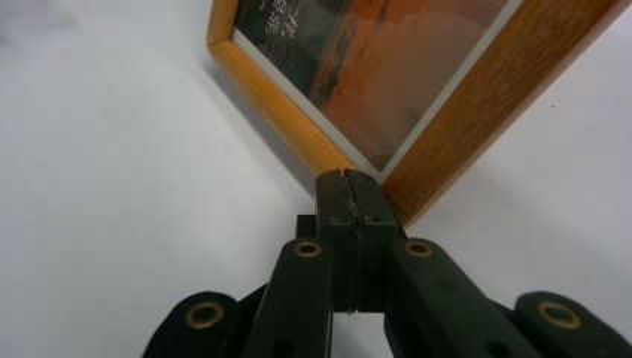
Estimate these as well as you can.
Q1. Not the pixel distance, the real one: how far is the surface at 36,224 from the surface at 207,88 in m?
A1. It's about 0.085 metres.

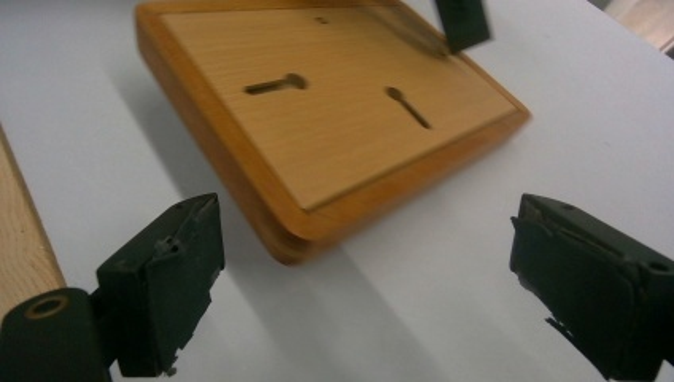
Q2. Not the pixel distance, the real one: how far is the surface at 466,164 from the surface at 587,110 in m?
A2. It's about 0.136 metres.

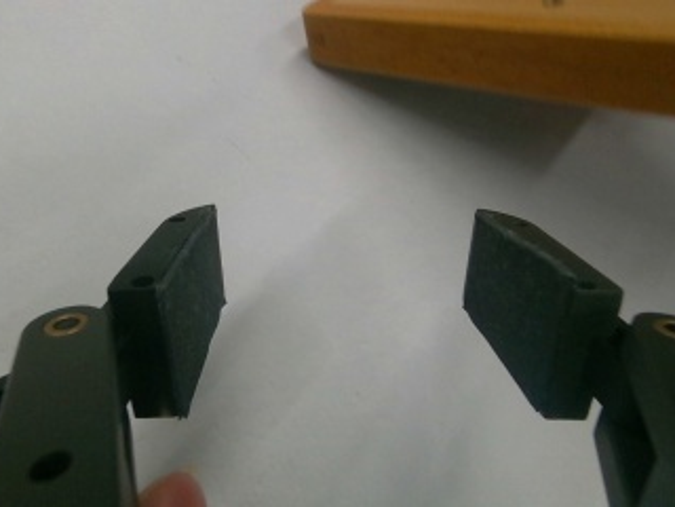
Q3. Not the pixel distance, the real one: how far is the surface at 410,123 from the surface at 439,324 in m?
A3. It's about 0.082 metres.

